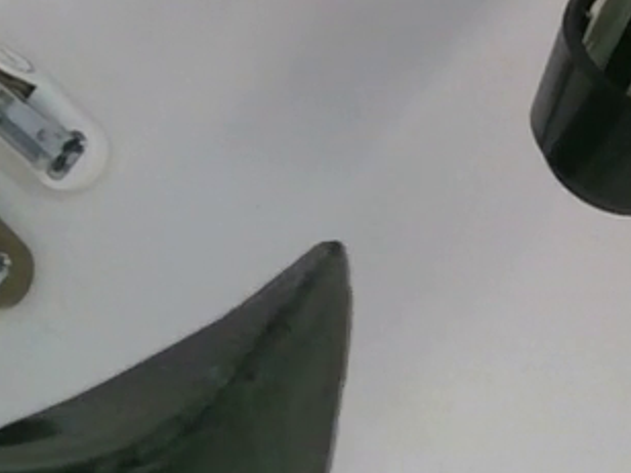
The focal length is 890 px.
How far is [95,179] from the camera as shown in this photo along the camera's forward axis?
0.347 m

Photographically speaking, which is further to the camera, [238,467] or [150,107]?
[150,107]

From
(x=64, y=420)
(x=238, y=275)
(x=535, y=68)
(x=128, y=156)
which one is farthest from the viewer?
(x=128, y=156)

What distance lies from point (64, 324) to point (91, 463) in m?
0.290

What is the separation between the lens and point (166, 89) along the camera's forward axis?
0.336 metres

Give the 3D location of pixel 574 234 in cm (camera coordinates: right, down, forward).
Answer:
(8.1, 0.0, 27.0)

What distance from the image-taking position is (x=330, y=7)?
1.020ft

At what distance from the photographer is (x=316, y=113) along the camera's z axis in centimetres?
31.1

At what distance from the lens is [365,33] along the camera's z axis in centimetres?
30.5

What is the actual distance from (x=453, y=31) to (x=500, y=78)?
0.078 ft

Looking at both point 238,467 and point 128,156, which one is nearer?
point 238,467

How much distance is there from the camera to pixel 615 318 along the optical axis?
26.4 cm

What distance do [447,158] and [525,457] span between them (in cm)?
9.8

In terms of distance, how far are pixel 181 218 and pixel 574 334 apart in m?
0.145

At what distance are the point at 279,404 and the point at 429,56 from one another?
0.682 feet

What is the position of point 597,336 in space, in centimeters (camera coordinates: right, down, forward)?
(8.7, 3.2, 26.6)

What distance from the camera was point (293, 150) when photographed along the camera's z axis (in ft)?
1.029

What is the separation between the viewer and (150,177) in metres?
0.337

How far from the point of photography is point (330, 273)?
5.31 inches

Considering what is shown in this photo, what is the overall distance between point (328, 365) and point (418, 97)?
17.6 cm

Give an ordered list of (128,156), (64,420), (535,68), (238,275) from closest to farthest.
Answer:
1. (64,420)
2. (535,68)
3. (238,275)
4. (128,156)

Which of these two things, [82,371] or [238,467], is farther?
[82,371]

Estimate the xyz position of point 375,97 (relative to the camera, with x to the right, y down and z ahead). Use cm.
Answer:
(2.1, -4.7, 30.2)
